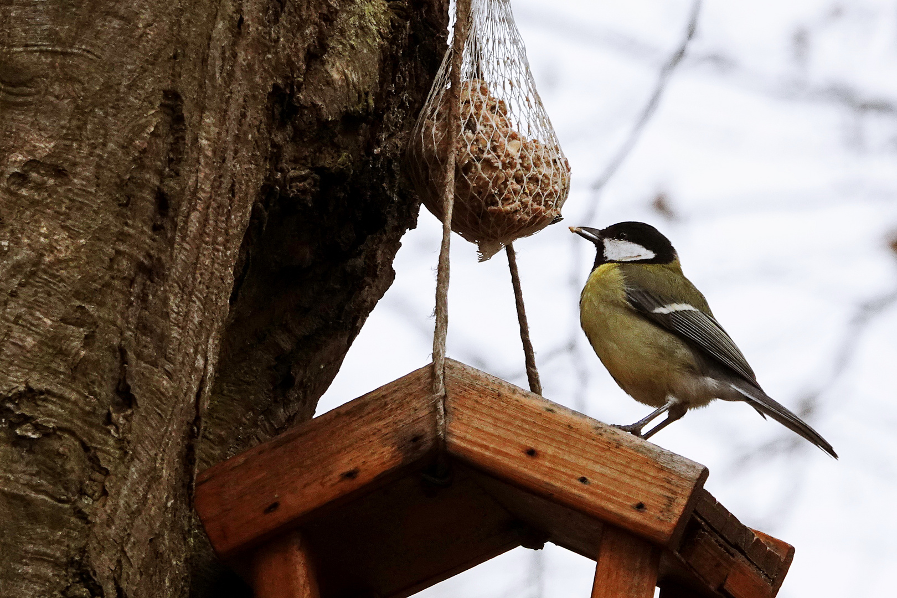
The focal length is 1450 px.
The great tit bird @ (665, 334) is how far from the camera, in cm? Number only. 57.6
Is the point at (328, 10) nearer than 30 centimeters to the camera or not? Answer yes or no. no
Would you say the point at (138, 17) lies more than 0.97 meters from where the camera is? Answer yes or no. no
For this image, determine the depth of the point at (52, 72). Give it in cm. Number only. 38.5
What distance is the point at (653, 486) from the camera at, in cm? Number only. 39.0
